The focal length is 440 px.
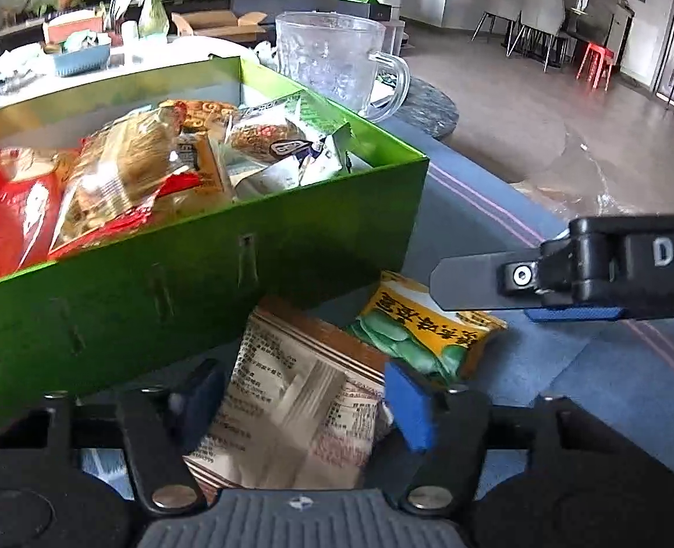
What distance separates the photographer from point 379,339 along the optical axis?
176 millimetres

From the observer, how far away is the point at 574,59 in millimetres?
4107

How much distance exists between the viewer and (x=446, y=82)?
98.97 inches

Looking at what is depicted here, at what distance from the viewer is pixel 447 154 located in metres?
0.358

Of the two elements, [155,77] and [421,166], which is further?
[155,77]

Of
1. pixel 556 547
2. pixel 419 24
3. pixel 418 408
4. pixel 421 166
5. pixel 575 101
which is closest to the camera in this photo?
pixel 556 547

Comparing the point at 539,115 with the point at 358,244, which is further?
the point at 539,115

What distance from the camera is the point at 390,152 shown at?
210 mm

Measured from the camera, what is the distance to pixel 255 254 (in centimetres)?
16.5

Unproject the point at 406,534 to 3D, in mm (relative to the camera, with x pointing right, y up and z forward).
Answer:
(11, -36, 53)

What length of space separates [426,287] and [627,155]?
2.819 m

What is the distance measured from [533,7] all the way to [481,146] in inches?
100.53

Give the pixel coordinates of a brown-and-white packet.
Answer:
(295, 402)

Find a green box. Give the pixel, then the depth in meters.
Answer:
(115,297), 0.137 meters

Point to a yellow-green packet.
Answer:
(424, 326)

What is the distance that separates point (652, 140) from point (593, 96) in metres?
0.785

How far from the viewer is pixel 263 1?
224.4cm

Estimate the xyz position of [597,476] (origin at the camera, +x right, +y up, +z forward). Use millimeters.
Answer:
(46, -35, 60)

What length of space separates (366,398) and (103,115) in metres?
0.264

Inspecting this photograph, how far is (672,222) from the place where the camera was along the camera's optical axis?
0.247ft
